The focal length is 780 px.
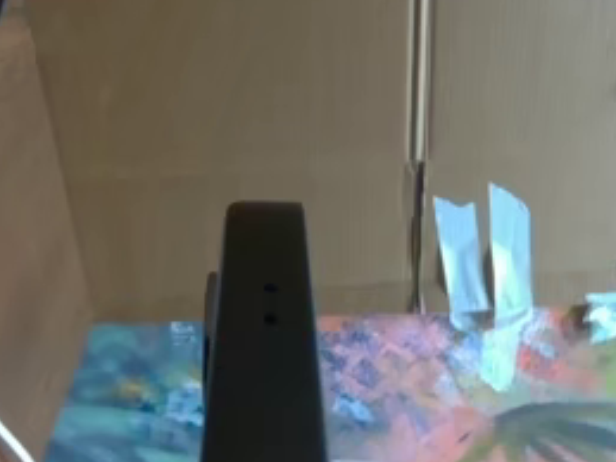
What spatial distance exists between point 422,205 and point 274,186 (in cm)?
18.9

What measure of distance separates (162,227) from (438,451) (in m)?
0.565

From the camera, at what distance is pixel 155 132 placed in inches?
36.84

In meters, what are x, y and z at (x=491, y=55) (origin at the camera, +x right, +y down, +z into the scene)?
(0.209, -0.200, 0.908)

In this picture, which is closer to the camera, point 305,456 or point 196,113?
point 305,456

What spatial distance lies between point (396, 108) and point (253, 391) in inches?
34.10

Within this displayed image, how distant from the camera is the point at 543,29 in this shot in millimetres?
896

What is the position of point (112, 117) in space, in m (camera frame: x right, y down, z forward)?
(-0.235, -0.135, 0.925)

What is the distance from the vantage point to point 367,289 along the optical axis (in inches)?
41.36

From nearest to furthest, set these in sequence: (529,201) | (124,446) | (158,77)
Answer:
1. (158,77)
2. (529,201)
3. (124,446)

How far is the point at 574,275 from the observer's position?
105.0 cm

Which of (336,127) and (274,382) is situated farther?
(336,127)

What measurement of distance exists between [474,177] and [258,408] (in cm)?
91.9

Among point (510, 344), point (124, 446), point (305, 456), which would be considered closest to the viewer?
point (305, 456)

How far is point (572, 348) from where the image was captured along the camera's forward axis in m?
1.120

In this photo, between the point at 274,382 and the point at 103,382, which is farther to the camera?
the point at 103,382

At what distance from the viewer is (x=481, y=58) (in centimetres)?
91.0

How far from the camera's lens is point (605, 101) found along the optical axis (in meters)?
0.936

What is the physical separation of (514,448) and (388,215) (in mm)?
467

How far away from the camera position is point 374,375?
1132 mm

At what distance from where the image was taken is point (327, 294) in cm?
105.3

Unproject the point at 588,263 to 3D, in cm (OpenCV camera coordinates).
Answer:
(36.9, 4.3, 104.1)

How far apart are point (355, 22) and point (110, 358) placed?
593mm
